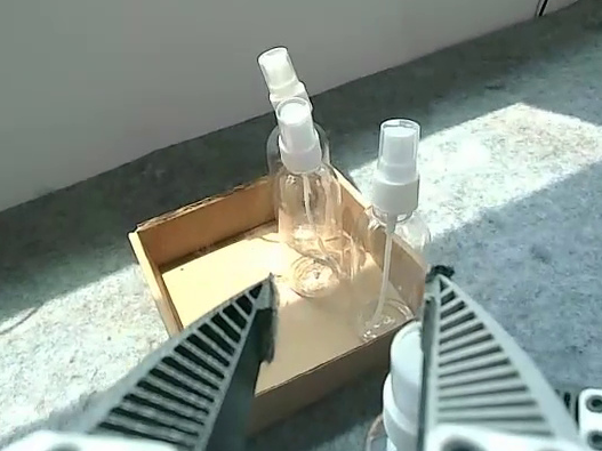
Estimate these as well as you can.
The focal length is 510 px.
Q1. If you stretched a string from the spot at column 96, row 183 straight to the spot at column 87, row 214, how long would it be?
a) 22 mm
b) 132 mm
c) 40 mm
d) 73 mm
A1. c

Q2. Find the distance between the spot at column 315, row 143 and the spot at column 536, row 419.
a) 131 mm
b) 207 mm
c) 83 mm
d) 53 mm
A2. b

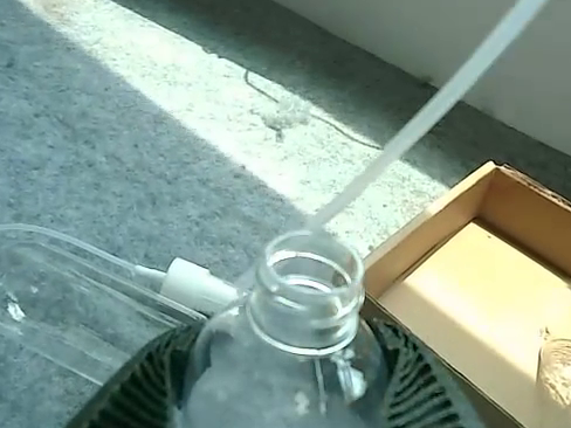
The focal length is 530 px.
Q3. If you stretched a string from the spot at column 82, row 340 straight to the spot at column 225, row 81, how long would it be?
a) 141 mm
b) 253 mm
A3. b

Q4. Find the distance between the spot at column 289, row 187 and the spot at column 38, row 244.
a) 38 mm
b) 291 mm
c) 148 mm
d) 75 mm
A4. c

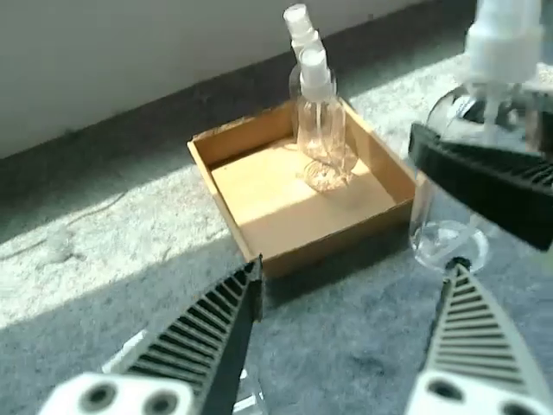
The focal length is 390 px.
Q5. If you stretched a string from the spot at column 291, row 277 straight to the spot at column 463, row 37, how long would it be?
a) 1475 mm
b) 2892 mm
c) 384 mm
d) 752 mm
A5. c

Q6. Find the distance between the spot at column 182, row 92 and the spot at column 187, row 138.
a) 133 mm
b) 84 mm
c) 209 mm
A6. b

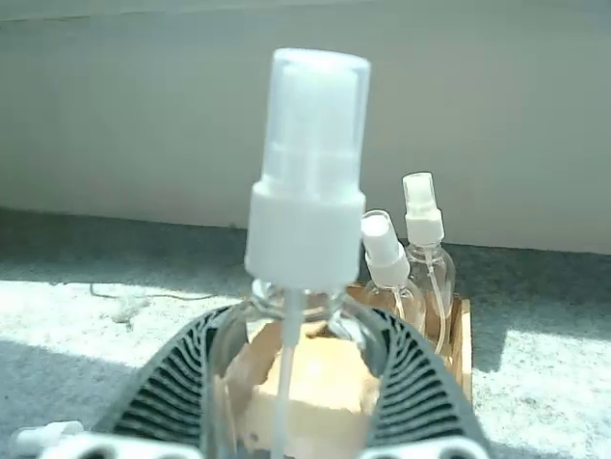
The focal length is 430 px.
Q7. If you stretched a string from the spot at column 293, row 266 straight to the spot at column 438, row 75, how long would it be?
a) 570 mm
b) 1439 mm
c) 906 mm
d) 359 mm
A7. d

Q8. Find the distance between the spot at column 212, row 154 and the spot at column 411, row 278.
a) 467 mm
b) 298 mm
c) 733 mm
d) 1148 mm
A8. b

